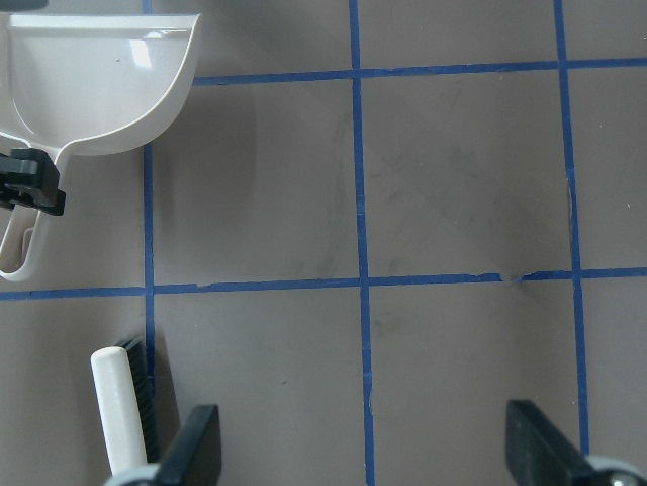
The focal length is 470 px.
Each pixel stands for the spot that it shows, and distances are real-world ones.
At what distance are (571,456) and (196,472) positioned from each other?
0.092 m

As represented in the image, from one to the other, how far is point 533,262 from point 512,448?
41.9 cm

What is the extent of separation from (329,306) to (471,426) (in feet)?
0.675

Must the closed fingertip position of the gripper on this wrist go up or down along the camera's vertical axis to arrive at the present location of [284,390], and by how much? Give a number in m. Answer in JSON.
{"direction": "down", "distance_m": 0.108}

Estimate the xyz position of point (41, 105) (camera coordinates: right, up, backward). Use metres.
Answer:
(-0.306, 0.143, -0.495)

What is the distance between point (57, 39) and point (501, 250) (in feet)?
1.759

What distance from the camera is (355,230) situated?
20.81 inches

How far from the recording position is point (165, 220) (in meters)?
0.534

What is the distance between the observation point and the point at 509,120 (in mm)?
530

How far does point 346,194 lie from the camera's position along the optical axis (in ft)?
1.740

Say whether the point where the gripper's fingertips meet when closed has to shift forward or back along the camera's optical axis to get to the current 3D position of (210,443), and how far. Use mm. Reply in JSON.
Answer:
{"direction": "back", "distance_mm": 27}

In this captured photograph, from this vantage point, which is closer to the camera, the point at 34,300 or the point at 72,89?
the point at 72,89

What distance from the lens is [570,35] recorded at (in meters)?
0.532

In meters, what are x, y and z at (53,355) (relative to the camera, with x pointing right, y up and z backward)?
(-0.314, -0.132, -0.530)

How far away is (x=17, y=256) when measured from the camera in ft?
1.349

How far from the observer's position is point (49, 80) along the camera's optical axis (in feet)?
1.632

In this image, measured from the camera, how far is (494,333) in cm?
52.0

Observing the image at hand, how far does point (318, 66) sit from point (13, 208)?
340mm

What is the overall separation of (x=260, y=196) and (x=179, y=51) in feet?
0.566

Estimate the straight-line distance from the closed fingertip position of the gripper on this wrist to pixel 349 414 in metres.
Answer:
0.385

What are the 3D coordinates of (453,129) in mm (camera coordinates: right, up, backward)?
(141, 126, -531)

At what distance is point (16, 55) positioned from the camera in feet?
1.634

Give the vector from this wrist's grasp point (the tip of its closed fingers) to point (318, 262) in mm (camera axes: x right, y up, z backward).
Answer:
(-23, 34, -369)
